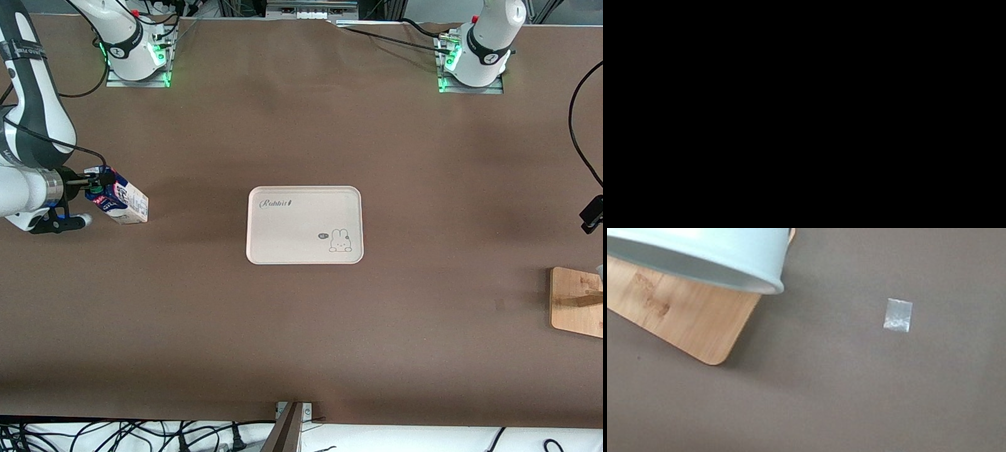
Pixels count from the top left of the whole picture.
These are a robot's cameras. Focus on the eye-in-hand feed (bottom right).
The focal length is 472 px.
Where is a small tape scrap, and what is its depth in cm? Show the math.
Location: (898, 314)
Edge pixels: (895, 331), (900, 300)
Size in the image = √((900 − 895)² + (331 − 300)²) = 31 px
Real size ≈ 3.1 cm
Depth = focal length × real size ÷ size in the image = 472 × 3.1 ÷ 31 = 47.2 cm
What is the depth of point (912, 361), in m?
0.445
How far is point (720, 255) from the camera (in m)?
0.175
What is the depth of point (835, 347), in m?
0.448
